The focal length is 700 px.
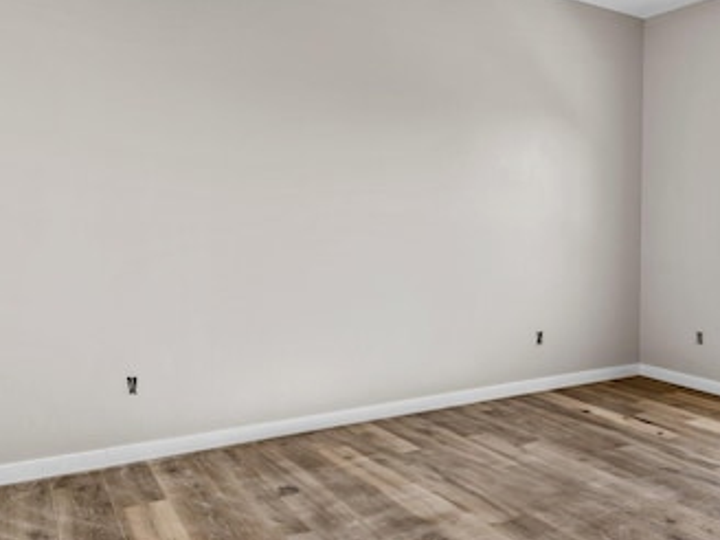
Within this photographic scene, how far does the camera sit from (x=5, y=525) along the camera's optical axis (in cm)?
312

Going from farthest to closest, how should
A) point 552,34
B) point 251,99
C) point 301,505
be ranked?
1. point 552,34
2. point 251,99
3. point 301,505

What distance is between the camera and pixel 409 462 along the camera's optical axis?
3620 millimetres

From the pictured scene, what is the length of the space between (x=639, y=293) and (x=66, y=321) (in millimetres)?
3964

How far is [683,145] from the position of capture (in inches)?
191

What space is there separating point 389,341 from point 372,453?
0.82m

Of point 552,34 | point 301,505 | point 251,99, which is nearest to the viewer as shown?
point 301,505

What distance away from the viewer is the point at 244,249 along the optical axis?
13.0 ft

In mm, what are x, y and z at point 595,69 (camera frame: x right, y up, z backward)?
(1791, 1525, -5019)

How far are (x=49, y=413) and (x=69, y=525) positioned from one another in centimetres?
73

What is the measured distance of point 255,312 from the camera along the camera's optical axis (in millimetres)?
4016

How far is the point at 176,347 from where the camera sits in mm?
3860

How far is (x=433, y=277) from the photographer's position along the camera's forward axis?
14.8ft

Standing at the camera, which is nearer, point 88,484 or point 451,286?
point 88,484

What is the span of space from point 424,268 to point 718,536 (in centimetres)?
234

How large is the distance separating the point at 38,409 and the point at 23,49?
1.68 meters

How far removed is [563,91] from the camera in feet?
16.1

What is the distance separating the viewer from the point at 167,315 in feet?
12.6

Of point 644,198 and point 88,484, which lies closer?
point 88,484

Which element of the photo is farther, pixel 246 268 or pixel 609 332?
pixel 609 332

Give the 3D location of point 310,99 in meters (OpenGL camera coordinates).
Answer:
(-0.27, 0.98, -4.07)

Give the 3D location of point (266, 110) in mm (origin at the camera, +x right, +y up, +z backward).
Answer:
(-498, 889, -3962)

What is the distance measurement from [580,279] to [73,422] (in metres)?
3.36
